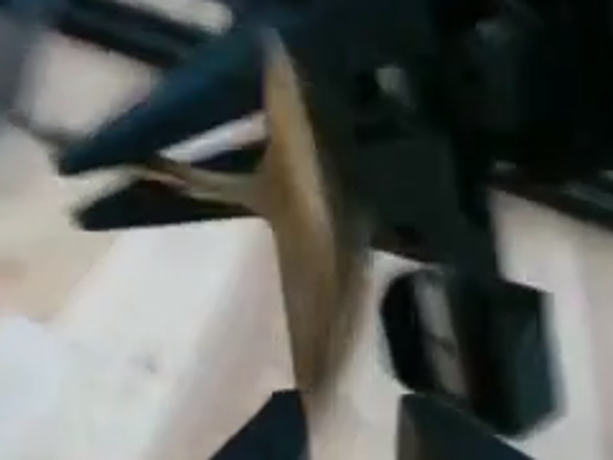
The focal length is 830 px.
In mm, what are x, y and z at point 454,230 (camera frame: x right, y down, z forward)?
(33, 0, 189)

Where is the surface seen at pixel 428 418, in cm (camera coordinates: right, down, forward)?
(1.4, 2.2, 9.6)

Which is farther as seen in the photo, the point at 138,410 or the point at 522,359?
the point at 138,410

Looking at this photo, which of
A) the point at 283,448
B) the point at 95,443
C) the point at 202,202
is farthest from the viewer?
the point at 95,443

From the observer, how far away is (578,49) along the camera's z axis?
17.1 centimetres

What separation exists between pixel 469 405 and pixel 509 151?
0.062 m

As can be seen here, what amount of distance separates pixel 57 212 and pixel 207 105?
325 millimetres

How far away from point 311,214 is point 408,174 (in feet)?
0.101

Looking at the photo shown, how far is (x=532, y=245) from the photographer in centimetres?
59.6

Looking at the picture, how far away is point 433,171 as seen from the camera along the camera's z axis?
7.25 inches

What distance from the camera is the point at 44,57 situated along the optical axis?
62.3 centimetres

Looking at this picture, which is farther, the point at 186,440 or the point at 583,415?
the point at 583,415

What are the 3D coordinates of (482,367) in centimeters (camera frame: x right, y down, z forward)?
(4.1, 3.3, 19.5)

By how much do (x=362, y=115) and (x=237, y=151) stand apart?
2.9 cm

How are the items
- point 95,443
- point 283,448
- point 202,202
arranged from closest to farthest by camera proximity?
point 283,448 < point 202,202 < point 95,443

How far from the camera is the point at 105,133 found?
6.33 inches

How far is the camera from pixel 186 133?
0.543 feet

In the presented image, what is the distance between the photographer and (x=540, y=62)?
17.9 cm

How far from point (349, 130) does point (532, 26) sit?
44 mm

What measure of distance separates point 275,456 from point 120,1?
675 mm

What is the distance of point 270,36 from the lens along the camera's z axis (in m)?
0.169

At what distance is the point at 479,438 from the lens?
8.9 centimetres
